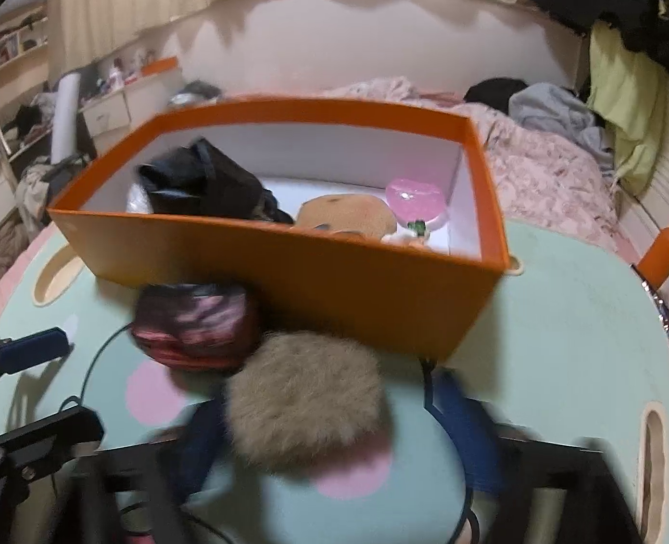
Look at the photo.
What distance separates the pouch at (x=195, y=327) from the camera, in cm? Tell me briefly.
Roughly 9.4 cm.

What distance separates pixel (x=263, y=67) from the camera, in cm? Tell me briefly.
Roughly 111.1 cm.

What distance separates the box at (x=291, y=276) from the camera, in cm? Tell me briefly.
Roughly 9.9 cm.

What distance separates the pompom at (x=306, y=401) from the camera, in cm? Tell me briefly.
Roughly 8.5 cm.

